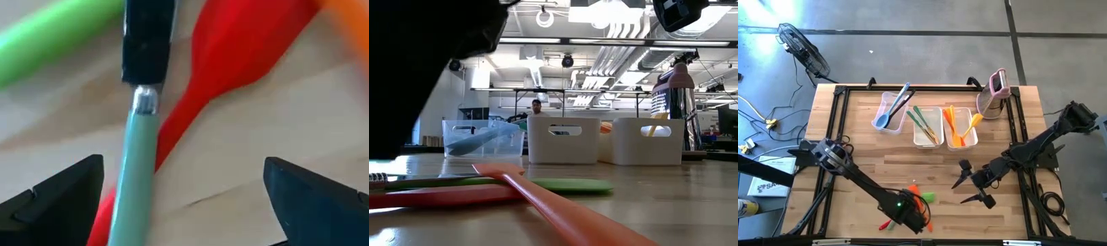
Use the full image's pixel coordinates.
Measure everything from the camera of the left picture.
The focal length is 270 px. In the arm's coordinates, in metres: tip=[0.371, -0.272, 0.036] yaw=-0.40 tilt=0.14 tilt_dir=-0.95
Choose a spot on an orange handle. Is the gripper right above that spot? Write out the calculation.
Orange handle: pixel (365, 30)
Going straight down, the gripper lands at: (173, 145)
Offset right in the image: about 0.073 m
Offset up in the image: about 0.051 m
Image right, in the arm's axes = (cos(yaw), sin(yaw)) = (cos(-0.40), sin(-0.40)) = (0.921, -0.389)
Image up, in the arm's axes = (-sin(yaw), cos(yaw)) = (0.389, 0.921)
Move = offset right * image right + offset up * image up = 0.073 * (0.921, -0.389) + 0.051 * (0.389, 0.921) = (0.087, 0.019) m
Target = tip + move = (0.371, -0.272) + (0.087, 0.019) = (0.458, -0.253) m
Distance to move = sqrt(0.087^2 + 0.019^2) = 0.089 m
Lined up (within 0.02 m)? 0.089 >= 0.02, so no
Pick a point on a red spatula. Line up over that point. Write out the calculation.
Red spatula: pixel (239, 44)
Going straight down, the gripper lands at: (173, 145)
Offset right in the image: about 0.025 m
Offset up in the image: about 0.046 m
Image right, in the arm's axes = (cos(yaw), sin(yaw)) = (cos(-0.40), sin(-0.40)) = (0.921, -0.389)
Image up, in the arm's axes = (-sin(yaw), cos(yaw)) = (0.389, 0.921)
Move = offset right * image right + offset up * image up = 0.025 * (0.921, -0.389) + 0.046 * (0.389, 0.921) = (0.041, 0.033) m
Target = tip + move = (0.371, -0.272) + (0.041, 0.033) = (0.412, -0.239) m
Distance to move = sqrt(0.041^2 + 0.033^2) = 0.053 m
Lined up to begin with (within 0.02 m)? 0.053 >= 0.02, so no
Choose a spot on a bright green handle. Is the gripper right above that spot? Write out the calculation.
Bright green handle: pixel (41, 48)
Going straight down, the gripper lands at: (173, 145)
Offset right in the image: about -0.052 m
Offset up in the image: about 0.045 m
Image right, in the arm's axes = (cos(yaw), sin(yaw)) = (cos(-0.40), sin(-0.40)) = (0.921, -0.389)
Image up, in the arm's axes = (-sin(yaw), cos(yaw)) = (0.389, 0.921)
Move = offset right * image right + offset up * image up = -0.052 * (0.921, -0.389) + 0.045 * (0.389, 0.921) = (-0.030, 0.062) m
Target = tip + move = (0.371, -0.272) + (-0.030, 0.062) = (0.341, -0.210) m
Distance to move = sqrt((-0.030)^2 + 0.062^2) = 0.069 m
Lined up (within 0.02 m)? 0.069 >= 0.02, so no
